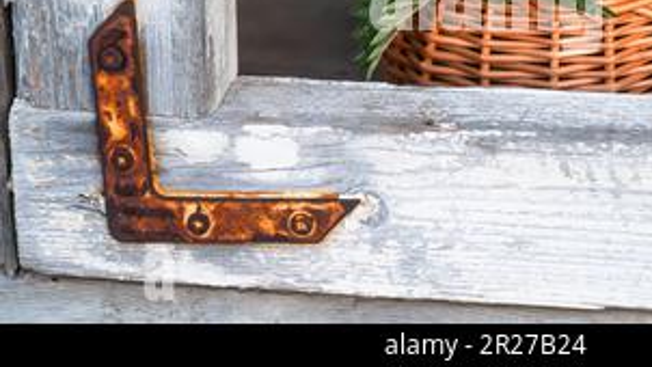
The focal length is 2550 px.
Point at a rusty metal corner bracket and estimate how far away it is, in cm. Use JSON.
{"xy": [141, 178], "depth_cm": 99.0}
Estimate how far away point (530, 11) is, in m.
1.040
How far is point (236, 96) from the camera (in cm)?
100.5
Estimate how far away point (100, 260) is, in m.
1.014
